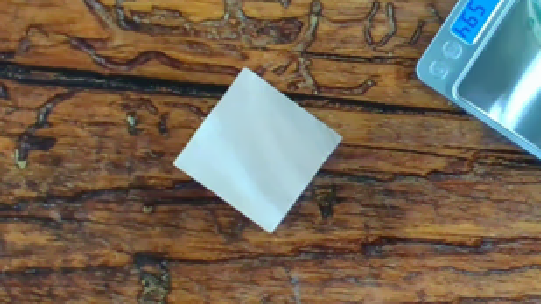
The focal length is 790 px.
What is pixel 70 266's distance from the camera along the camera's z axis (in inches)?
17.78

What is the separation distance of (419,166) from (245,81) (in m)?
0.118

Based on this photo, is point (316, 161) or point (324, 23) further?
point (324, 23)

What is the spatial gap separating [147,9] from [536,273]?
0.263m

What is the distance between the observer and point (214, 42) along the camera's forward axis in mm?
448

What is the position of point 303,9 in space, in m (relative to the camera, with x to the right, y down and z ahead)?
(0.019, -0.080, 0.444)

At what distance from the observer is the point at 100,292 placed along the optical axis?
450 mm

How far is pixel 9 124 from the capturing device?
45.6 cm

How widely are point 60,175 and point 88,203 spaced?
0.072 feet

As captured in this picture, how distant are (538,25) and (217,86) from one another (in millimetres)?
177

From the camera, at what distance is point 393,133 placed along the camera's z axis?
439 millimetres

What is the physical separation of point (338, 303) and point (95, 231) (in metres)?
0.141

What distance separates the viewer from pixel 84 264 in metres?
0.451

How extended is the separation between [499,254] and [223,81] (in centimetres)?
18.3

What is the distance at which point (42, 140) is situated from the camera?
455mm

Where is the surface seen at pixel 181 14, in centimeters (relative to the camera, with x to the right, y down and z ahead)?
(-4.9, -7.7, 45.0)

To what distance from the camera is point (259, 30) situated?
446 mm

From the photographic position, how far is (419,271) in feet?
1.431

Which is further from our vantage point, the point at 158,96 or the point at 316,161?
the point at 158,96

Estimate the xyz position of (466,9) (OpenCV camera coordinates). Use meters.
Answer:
(0.107, -0.078, 0.427)
